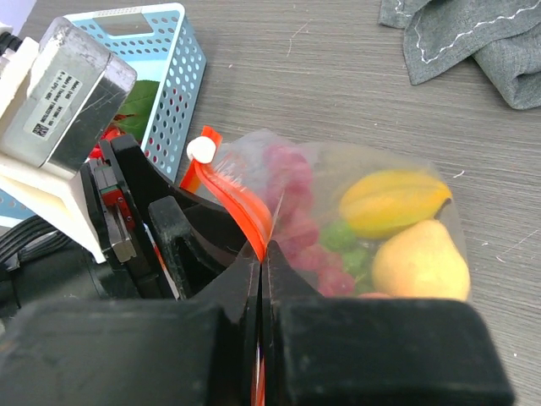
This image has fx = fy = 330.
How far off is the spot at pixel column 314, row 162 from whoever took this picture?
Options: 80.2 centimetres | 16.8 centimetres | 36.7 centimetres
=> 36.7 centimetres
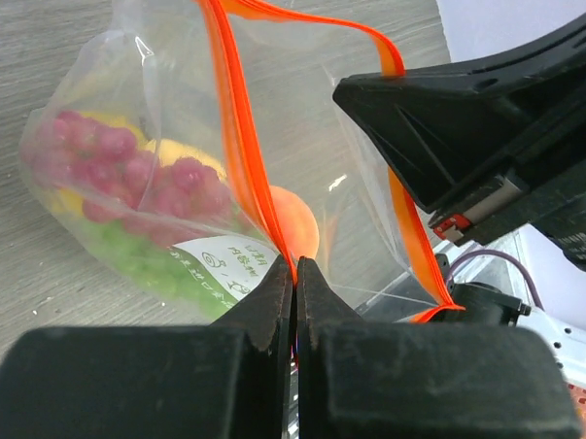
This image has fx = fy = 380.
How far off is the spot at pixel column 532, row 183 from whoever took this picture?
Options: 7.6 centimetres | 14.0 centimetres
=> 14.0 centimetres
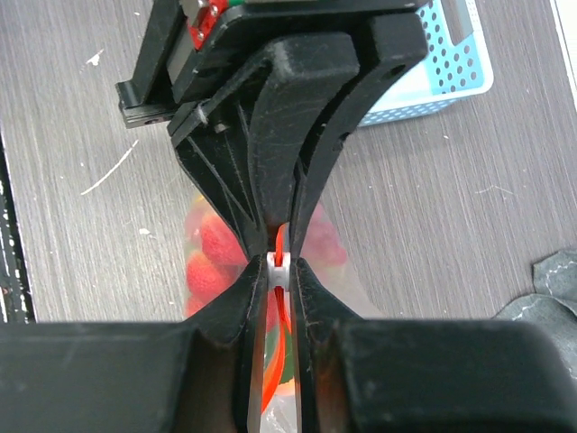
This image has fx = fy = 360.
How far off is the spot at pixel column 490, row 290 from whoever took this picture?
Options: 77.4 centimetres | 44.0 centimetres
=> 44.0 centimetres
